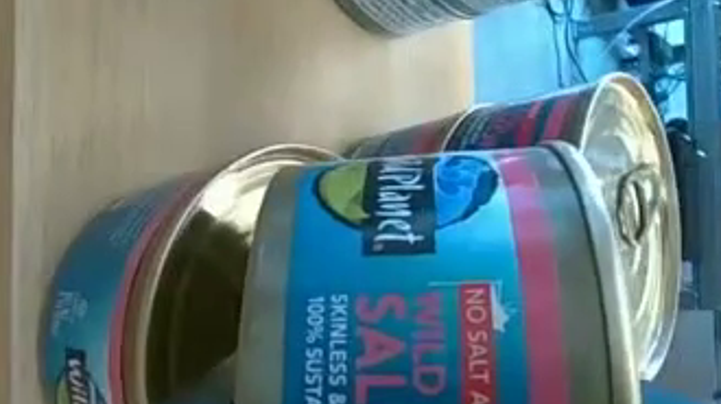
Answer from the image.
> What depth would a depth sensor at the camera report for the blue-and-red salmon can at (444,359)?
7.6 centimetres
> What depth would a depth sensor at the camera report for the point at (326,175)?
9.6 centimetres
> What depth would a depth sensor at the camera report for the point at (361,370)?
7.6 centimetres
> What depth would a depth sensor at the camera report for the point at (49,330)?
14.5 centimetres
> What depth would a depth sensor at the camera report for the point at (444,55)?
28.7 centimetres
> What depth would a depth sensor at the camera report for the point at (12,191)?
14.8 centimetres
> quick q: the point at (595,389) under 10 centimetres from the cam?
yes
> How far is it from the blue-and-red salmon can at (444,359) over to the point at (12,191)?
11.1 centimetres
